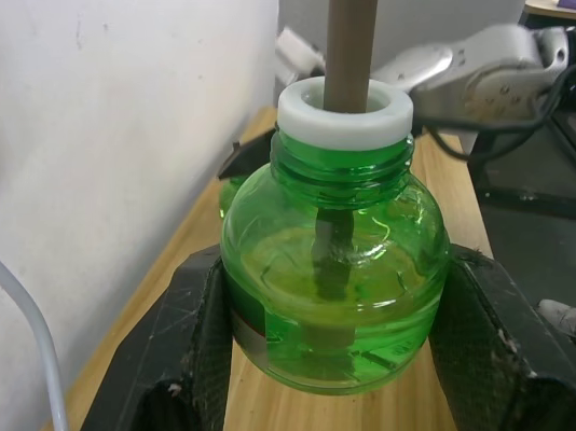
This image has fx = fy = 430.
What's the distance from my viewpoint to the spot at (347, 266)?
A) 5.3 in B) 2.8 in C) 10.1 in
Answer: B
I'd like the distance from the camera to the spot at (225, 131).
A) 11.5 in B) 20.7 in
Answer: B
I need to know: is the spot at (336, 61) over 5 in from the camera?
A) Yes B) No
Answer: B
Where along the depth axis is the spot at (74, 315), counting from the camera?
A) 11.8 in B) 24.7 in C) 5.6 in D) 51.6 in
Answer: A
